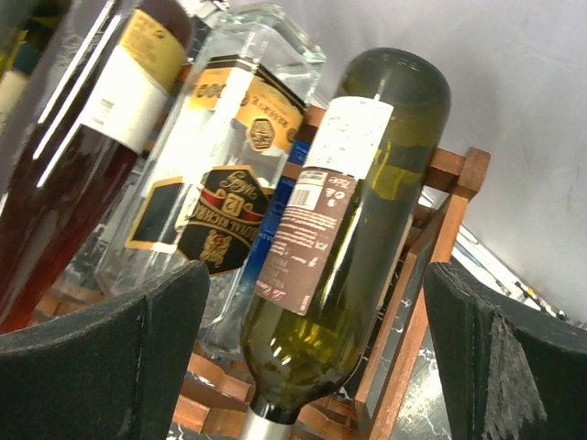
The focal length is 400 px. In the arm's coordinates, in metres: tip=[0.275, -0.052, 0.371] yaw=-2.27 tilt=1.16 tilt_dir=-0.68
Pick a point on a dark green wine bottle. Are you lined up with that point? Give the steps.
Dark green wine bottle: at (329, 263)
Going straight down, the gripper lands at: (327, 291)
Offset right in the picture ≈ 0.002 m
Offset up in the picture ≈ 0.015 m
Picture right, in the arm's axes = (cos(yaw), sin(yaw)) = (cos(-2.27), sin(-2.27)) = (-0.644, -0.765)
Picture up, in the arm's axes = (-sin(yaw), cos(yaw)) = (0.765, -0.644)
Move = offset right × picture right + offset up × picture up = 0.002 × (-0.644, -0.765) + 0.015 × (0.765, -0.644) = (0.010, -0.011) m
New position = tip + move = (0.275, -0.052) + (0.010, -0.011) = (0.285, -0.063) m
Distance to move = √(0.010² + (-0.011)²) = 0.015 m
Lined up (within 0.02 m)? 0.015 < 0.02, so yes
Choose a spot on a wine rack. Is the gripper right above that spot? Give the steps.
Wine rack: at (324, 417)
Going straight down, the gripper lands at: (327, 291)
Offset right in the picture ≈ -0.007 m
Offset up in the picture ≈ -0.075 m
Picture right, in the arm's axes = (cos(yaw), sin(yaw)) = (cos(-2.27), sin(-2.27)) = (-0.644, -0.765)
Picture up, in the arm's axes = (-sin(yaw), cos(yaw)) = (0.765, -0.644)
Move = offset right × picture right + offset up × picture up = -0.007 × (-0.644, -0.765) + (-0.075) × (0.765, -0.644) = (-0.053, 0.054) m
New position = tip + move = (0.275, -0.052) + (-0.053, 0.054) = (0.222, 0.002) m
Distance to move = √((-0.053)² + 0.054²) = 0.076 m
Lined up (within 0.02 m)? 0.076 ≥ 0.02, so no
